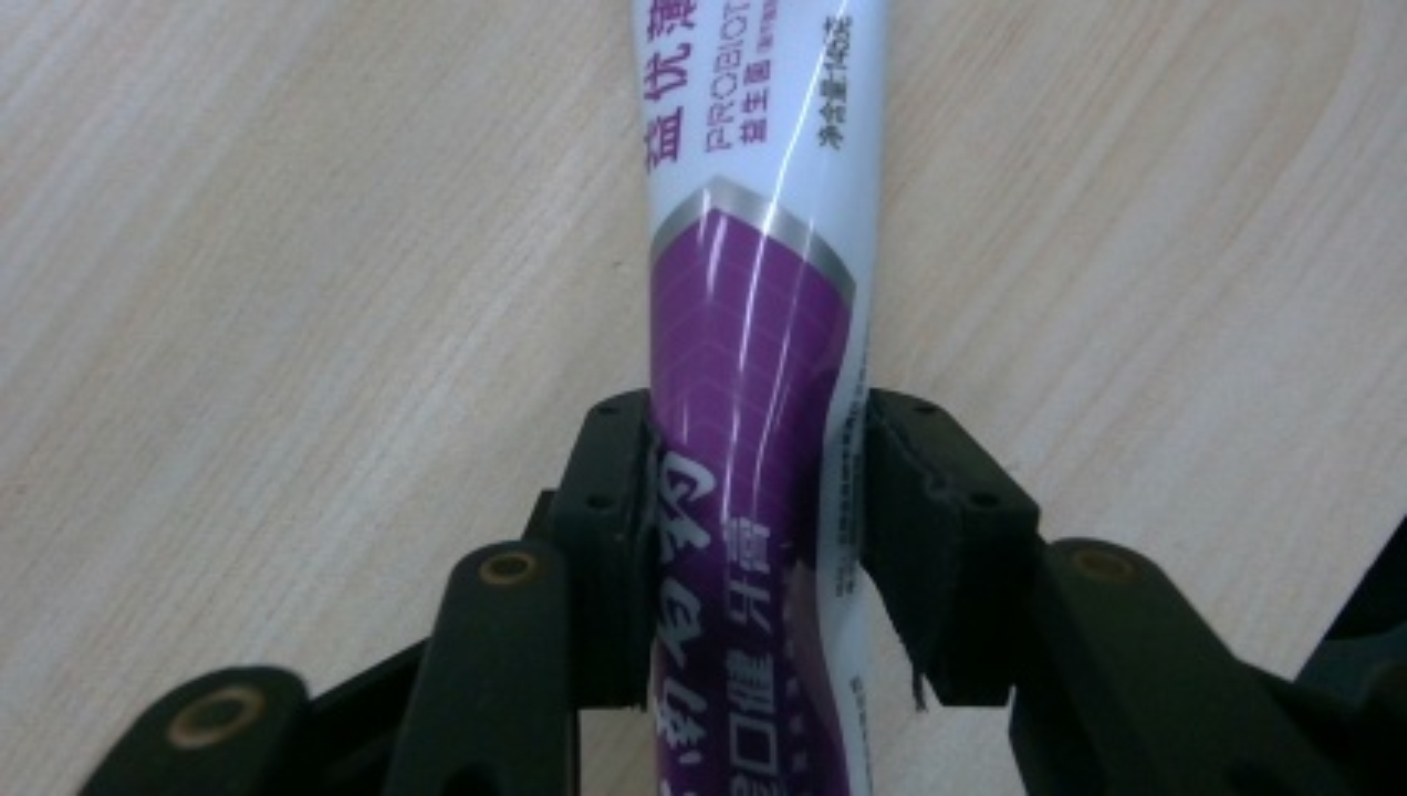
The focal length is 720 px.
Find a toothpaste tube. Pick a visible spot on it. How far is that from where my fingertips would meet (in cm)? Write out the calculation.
Where the fingertips would meet: pixel (765, 446), depth ≈ 11.4 cm
Toothpaste tube: pixel (758, 67), depth ≈ 8.6 cm
Ahead = object depth − fingertip depth = 8.6 − 11.4 = -2.8 cm
Right of the fingertips ≈ -0.3 cm
Down from the fingertips ≈ -4.7 cm
Distance = √(ahead² + right² + down²) = √((-2.8)² + (-0.3)² + (-4.7)²) = 5.5 cm
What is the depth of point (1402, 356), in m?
0.120
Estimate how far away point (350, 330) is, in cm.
11.7
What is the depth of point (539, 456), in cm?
11.7
